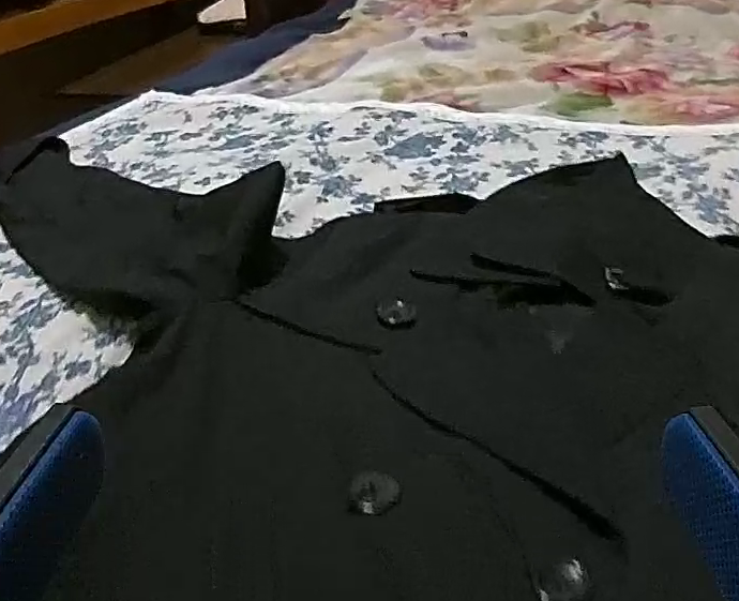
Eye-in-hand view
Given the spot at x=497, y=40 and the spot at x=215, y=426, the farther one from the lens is the spot at x=497, y=40.
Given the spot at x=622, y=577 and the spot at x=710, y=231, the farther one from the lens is the spot at x=710, y=231.
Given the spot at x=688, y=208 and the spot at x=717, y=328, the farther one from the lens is the spot at x=688, y=208.
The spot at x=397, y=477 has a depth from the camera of 0.302 m.
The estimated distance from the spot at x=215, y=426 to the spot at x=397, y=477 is 0.092 m.
